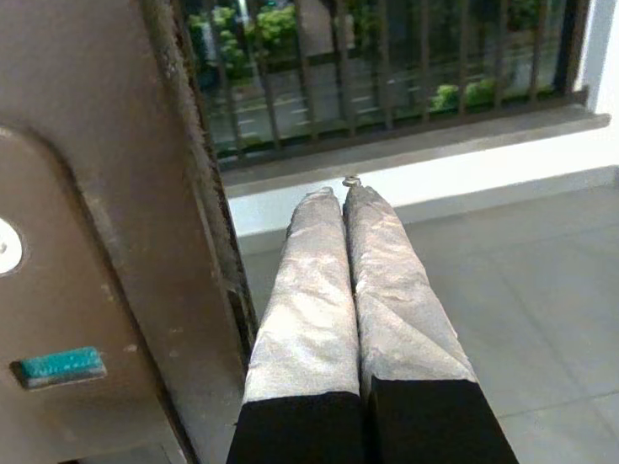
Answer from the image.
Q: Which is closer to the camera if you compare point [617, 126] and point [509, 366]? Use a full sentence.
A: Comparing how far point [617, 126] and point [509, 366] are from the camera, the nearer is point [509, 366].
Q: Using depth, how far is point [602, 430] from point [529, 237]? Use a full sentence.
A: In the real scene, point [602, 430] and point [529, 237] are separated by 0.67 meters, point to point.
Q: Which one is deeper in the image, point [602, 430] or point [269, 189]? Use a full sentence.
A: Between point [269, 189] and point [602, 430], the one lying at greater depth is point [269, 189].
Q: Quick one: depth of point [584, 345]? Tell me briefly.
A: The camera's distance to point [584, 345] comes out to 1.42 meters.
